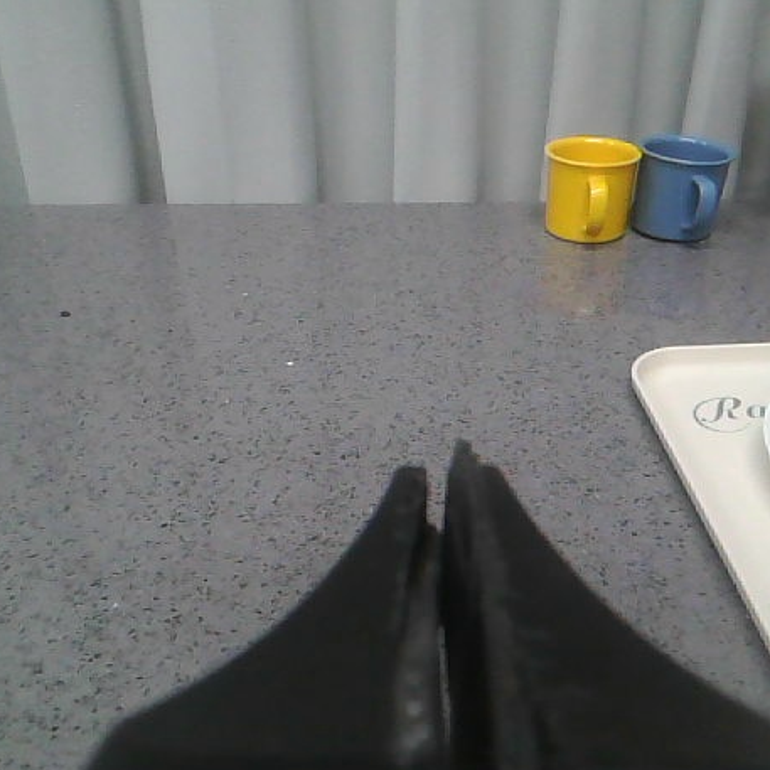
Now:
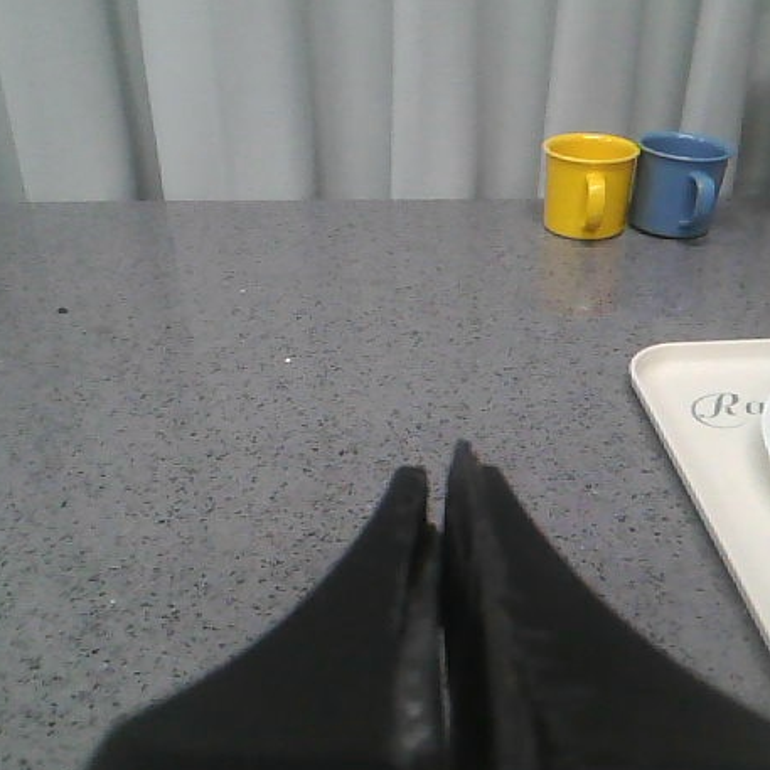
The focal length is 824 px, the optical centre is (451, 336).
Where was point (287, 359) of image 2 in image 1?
[289, 363]
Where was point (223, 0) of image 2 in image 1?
[225, 4]
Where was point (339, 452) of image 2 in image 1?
[341, 456]
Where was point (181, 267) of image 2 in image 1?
[183, 270]
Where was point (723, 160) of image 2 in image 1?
[725, 164]
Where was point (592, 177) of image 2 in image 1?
[594, 181]
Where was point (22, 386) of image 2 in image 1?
[25, 389]
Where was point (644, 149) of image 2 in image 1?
[646, 152]
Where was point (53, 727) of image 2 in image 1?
[55, 731]
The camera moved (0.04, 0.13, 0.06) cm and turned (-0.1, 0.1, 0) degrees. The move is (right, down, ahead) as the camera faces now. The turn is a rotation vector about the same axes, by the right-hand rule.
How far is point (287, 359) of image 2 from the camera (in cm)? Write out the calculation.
In image 1: (289, 363)
Lens distortion: small
With the camera's turn undone = (289, 363) rotated by (0.1, -0.1, 0) degrees = (288, 362)
Parallax in y = 362 − 359 = 3 px, too small to triangulate
Estimated depth ≈ 49.5 cm
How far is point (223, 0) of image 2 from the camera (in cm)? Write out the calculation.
In image 1: (225, 4)
Lens distortion: small
With the camera's turn undone = (225, 4) rotated by (0.1, -0.1, 0) degrees = (223, 2)
Parallax in y = 2 − 0 = 2 px, too small to triangulate
Estimated depth ≈ 65.2 cm
